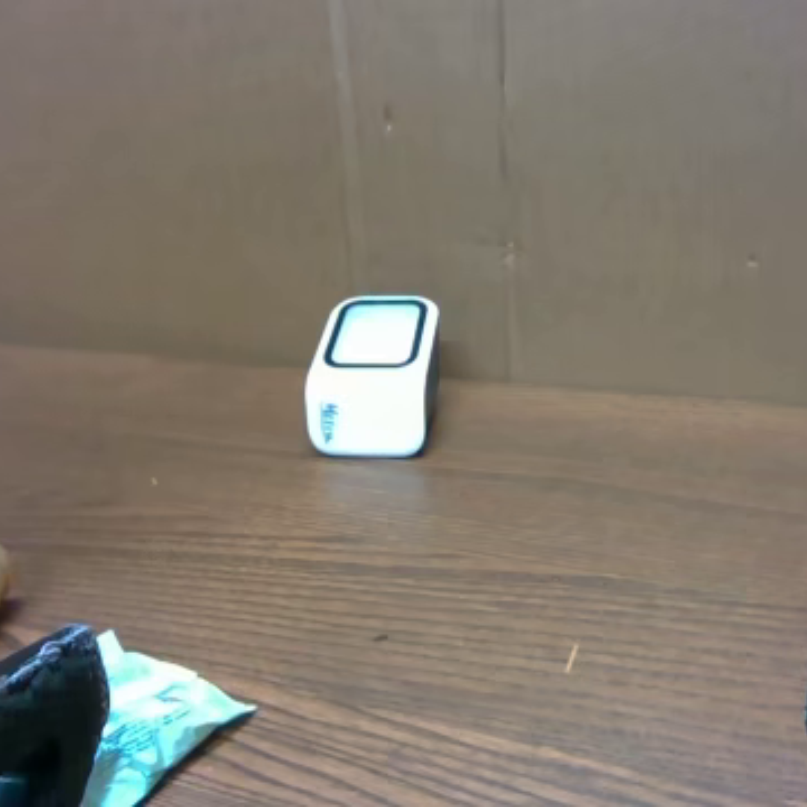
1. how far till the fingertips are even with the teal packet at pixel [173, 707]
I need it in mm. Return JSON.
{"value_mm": 150}
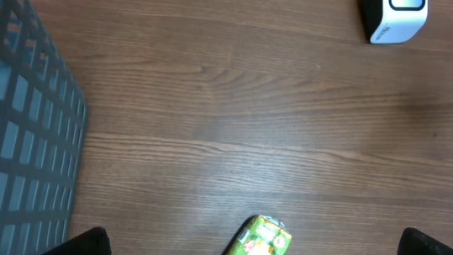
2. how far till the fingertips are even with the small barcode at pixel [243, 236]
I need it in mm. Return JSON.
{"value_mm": 200}
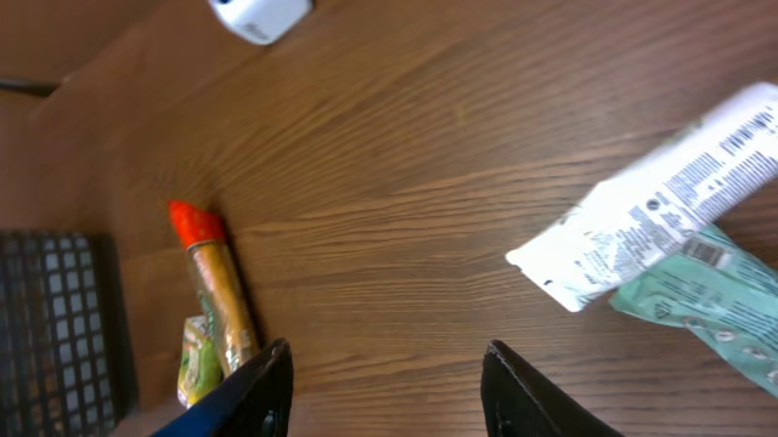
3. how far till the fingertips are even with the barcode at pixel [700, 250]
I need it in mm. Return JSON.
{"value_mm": 144}
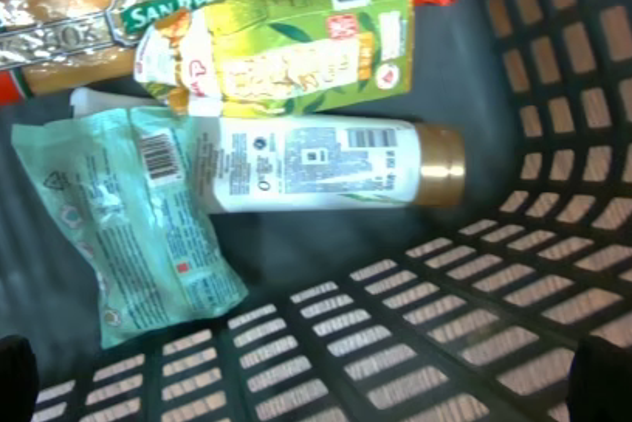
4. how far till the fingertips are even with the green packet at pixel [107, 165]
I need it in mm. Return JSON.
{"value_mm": 135}
